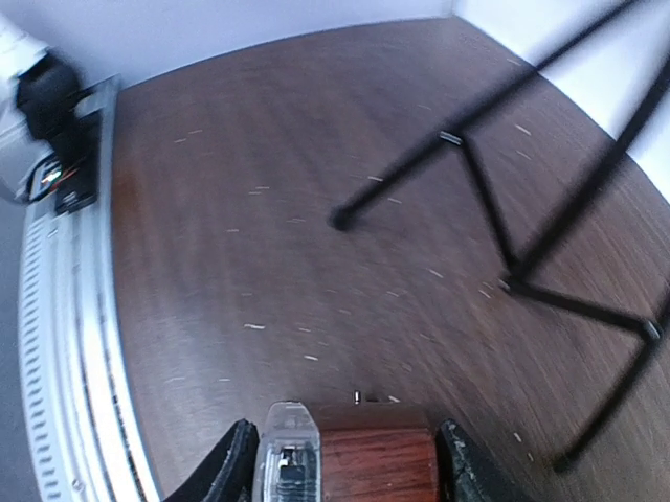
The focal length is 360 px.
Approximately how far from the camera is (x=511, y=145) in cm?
40.4

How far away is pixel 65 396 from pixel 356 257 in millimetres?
303

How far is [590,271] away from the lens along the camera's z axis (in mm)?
311

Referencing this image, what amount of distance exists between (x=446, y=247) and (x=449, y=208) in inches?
1.87

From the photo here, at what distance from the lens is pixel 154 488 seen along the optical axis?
0.207m

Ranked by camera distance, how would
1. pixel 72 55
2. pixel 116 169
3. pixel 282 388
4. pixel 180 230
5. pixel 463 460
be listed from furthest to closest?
pixel 72 55 → pixel 116 169 → pixel 180 230 → pixel 282 388 → pixel 463 460

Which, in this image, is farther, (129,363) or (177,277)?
(177,277)

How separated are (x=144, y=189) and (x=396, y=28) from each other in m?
0.519

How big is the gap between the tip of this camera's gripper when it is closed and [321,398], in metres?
0.173

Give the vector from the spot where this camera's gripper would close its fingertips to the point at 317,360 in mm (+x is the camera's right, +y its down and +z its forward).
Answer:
(-19, 33, 177)

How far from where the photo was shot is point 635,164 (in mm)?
408

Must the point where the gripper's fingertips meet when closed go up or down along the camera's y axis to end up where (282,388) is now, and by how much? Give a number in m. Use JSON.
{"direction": "down", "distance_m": 0.053}

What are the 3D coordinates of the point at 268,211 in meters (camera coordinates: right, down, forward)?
(-0.070, -0.036, 0.342)

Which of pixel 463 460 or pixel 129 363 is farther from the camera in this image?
pixel 129 363

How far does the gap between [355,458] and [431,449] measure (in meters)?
0.020

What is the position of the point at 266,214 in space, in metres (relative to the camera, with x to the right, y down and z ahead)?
(-0.072, -0.033, 0.340)

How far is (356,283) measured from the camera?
0.304 m

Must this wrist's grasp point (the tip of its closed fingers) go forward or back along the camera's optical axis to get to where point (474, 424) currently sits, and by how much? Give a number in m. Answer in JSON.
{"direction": "forward", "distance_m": 0.149}

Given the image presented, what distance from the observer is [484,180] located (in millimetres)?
225

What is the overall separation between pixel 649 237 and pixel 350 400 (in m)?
0.418

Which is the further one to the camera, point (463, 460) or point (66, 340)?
point (66, 340)

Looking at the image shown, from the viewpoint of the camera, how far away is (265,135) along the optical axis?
0.401 meters

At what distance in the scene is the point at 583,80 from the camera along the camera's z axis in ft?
1.501

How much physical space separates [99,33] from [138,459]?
62.0 cm

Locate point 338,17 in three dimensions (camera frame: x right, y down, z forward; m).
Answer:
(-0.003, -0.438, 0.575)

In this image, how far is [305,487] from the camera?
2.56 inches

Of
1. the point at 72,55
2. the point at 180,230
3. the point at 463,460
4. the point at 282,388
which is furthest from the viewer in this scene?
the point at 72,55
